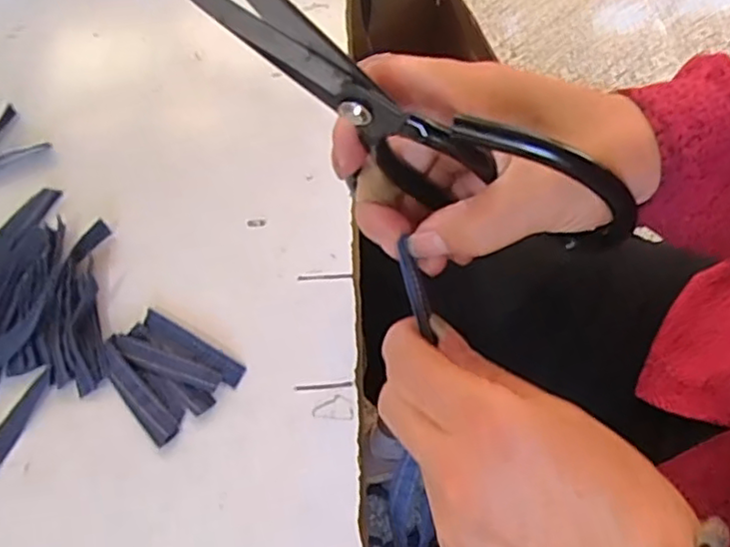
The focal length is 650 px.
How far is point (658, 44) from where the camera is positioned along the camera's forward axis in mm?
1364

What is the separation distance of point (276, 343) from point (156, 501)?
8.6 cm

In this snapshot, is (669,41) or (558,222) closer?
(558,222)

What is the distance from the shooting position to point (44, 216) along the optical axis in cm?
35.1

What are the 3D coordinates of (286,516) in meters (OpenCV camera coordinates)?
(-0.034, 0.105, 0.283)

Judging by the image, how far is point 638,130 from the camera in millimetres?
235

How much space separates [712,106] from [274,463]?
0.767 feet

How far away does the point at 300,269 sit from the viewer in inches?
13.07

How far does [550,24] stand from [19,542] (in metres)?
1.40

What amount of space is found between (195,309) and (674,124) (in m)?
0.23

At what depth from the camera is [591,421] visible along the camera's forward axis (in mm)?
232

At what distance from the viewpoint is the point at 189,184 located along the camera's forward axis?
36.1 centimetres

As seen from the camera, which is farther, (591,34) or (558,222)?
(591,34)

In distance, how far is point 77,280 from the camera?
0.33 m

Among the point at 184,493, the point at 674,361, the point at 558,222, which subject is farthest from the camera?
the point at 674,361

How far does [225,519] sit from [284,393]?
59mm

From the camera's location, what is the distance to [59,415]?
12.10 inches

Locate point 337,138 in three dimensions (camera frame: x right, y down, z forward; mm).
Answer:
(-11, -52, 249)

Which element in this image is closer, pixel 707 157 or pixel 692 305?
pixel 707 157

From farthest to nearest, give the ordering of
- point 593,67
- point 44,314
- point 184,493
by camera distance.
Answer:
point 593,67
point 44,314
point 184,493

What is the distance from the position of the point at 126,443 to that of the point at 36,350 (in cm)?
6.6

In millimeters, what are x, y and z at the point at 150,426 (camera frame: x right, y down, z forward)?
(-97, 69, 299)

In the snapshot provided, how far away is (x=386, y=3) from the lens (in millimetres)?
1107
